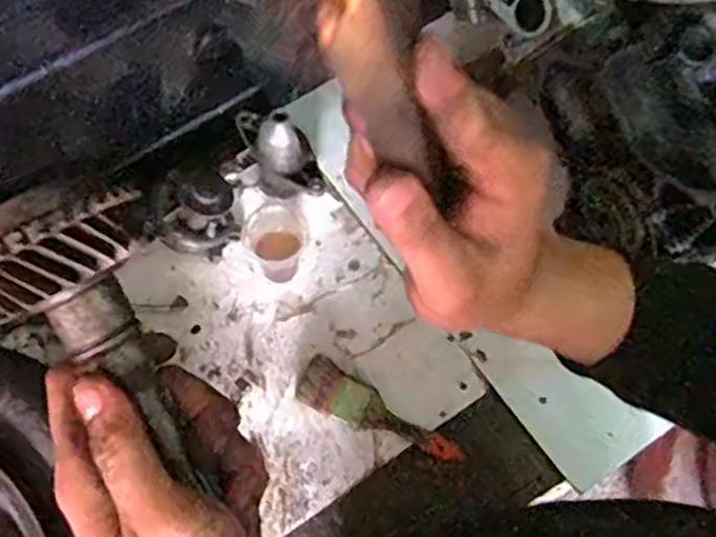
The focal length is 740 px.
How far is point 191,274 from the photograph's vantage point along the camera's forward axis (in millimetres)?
839

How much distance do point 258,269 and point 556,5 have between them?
1.335 ft

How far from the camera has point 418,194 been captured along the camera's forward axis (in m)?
0.254

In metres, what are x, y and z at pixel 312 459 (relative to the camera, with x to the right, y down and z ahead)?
(-0.048, 0.197, 0.765)

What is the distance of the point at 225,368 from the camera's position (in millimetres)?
804

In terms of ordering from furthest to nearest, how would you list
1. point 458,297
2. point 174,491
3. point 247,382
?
point 247,382
point 458,297
point 174,491

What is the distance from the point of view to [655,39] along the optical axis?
67.2cm

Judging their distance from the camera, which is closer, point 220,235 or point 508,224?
point 508,224

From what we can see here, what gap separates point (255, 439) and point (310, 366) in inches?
3.77

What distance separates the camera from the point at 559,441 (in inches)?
30.20

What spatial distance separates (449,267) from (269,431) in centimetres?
54.8

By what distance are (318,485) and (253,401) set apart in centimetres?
11.1

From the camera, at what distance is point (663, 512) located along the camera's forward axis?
70.6 centimetres

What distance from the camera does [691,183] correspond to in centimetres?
66.3

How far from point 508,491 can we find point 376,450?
13.8cm

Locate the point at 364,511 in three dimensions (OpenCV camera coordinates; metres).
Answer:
(0.007, 0.246, 0.755)

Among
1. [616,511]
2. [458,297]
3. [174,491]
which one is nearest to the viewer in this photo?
[174,491]

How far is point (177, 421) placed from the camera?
0.276m

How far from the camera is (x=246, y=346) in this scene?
0.812 metres

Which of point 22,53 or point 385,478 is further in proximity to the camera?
point 385,478

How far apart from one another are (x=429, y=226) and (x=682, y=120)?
494 millimetres

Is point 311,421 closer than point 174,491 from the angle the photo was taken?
No

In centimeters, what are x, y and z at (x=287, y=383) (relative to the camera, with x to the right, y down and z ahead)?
(-7.5, 12.4, 79.3)
